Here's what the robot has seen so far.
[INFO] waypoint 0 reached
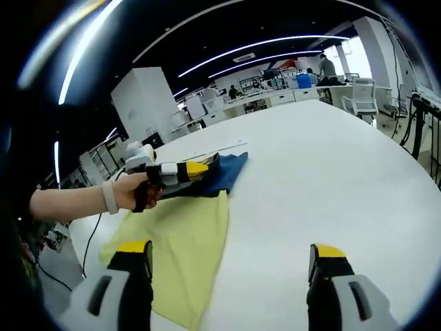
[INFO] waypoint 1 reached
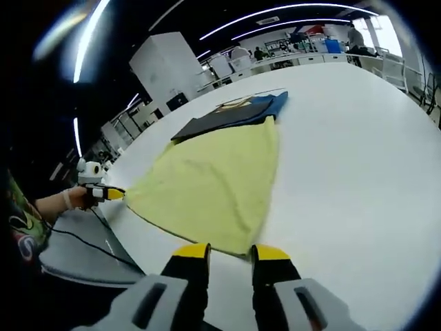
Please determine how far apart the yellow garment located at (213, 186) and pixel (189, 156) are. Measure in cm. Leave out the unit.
13.1
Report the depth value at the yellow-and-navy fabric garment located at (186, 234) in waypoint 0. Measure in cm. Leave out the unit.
22.2
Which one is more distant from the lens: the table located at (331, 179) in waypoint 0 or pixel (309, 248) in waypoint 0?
table located at (331, 179) in waypoint 0
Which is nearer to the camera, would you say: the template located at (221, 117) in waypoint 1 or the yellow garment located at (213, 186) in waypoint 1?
yellow garment
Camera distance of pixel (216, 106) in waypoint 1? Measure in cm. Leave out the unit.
56.8
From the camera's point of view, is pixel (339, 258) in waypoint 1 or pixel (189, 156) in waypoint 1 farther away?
pixel (189, 156) in waypoint 1
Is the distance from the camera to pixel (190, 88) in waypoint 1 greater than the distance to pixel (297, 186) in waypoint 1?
Yep.
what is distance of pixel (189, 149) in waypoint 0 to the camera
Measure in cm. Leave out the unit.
70.5
